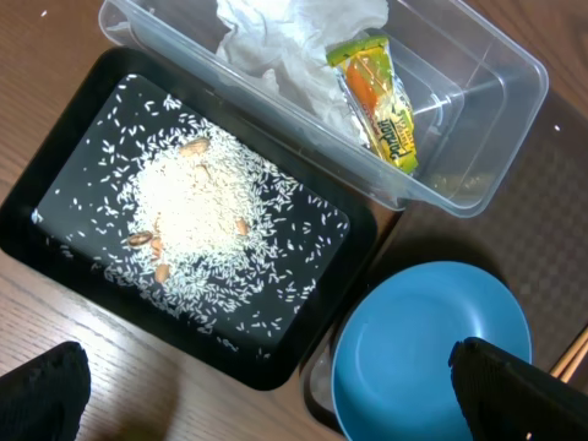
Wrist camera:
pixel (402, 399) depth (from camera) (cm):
42
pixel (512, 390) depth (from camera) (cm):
8
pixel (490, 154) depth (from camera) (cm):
33
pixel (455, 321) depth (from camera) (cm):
42
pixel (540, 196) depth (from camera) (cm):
44
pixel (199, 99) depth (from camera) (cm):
34
